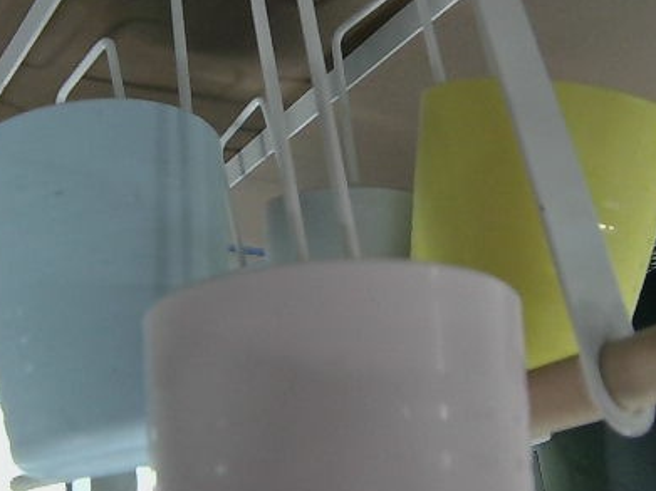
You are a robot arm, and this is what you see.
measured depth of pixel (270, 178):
0.418 metres
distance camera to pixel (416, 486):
0.105 metres
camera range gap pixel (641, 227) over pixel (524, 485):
0.091 metres
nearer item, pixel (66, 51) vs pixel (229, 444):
Pixel (229, 444)
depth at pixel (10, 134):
0.188 metres
